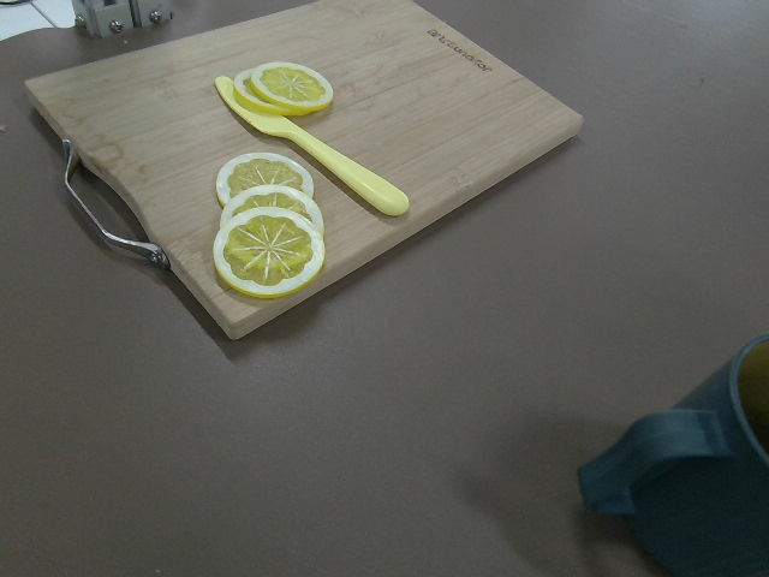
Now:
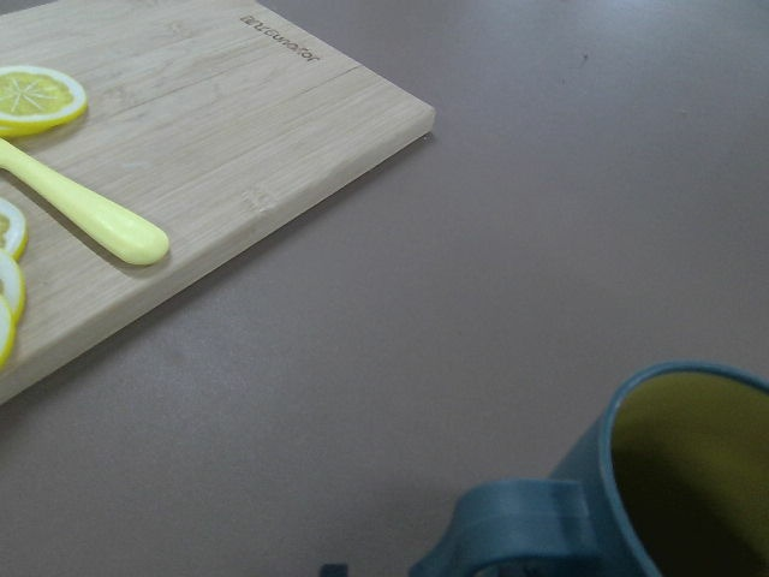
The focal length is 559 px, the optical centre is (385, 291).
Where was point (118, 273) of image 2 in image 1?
[376, 219]
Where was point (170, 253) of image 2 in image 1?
[408, 209]
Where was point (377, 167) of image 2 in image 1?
[537, 160]
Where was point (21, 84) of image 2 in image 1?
[288, 77]
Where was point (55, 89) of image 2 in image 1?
[312, 82]
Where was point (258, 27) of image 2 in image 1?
[442, 39]
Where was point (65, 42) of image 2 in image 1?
[304, 44]
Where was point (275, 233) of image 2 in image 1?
[467, 203]
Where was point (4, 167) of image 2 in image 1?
[289, 138]
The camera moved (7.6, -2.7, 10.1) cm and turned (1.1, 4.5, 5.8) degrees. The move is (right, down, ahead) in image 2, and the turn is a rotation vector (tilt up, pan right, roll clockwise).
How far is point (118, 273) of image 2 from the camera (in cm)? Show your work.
In image 1: (376, 219)
Lens distortion: small
With the camera's turn undone = (376, 219) rotated by (-1.1, -4.5, -5.8) degrees = (325, 233)
Shift in x = 325 - 118 = 207 px
Pixels from centre = 325 - 385 = -60 px
Depth = (focal length * move right - pixels from centre * move ahead) / shift = (559 * 7.6 - (-60) * 10.1) / 207 = (4248.4 - (-606)) / 207 = 4854.4 / 207 = 23.5 cm
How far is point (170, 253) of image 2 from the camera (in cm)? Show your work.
In image 1: (408, 209)
Lens distortion: small
With the camera's turn undone = (408, 209) rotated by (-1.1, -4.5, -5.8) degrees = (356, 220)
Shift in x = 356 - 170 = 186 px
Pixels from centre = 356 - 385 = -29 px
Depth = (focal length * move right - pixels from centre * move ahead) / shift = (559 * 7.6 - (-29) * 10.1) / 186 = (4248.4 - (-292.9)) / 186 = 4541.3 / 186 = 24.4 cm
